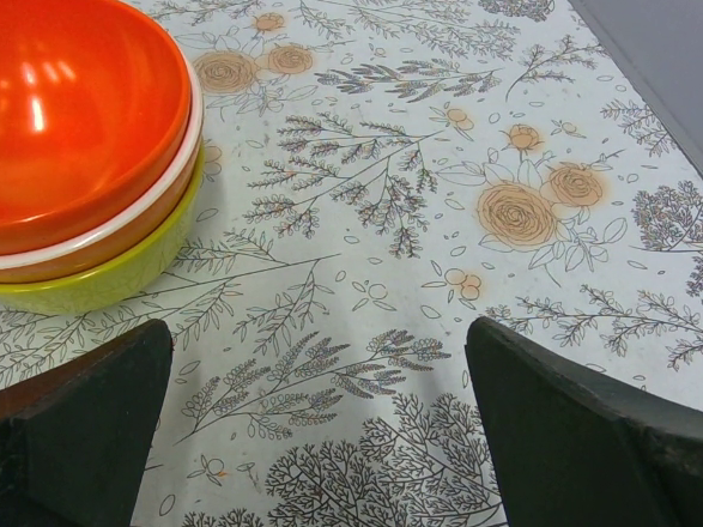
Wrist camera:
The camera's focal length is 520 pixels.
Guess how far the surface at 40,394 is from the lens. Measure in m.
0.086

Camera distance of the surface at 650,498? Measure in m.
0.068

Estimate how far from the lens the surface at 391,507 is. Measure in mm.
182

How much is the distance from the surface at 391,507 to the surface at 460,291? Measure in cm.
9.6

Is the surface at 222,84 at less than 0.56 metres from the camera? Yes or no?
yes

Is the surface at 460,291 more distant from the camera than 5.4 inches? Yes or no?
yes

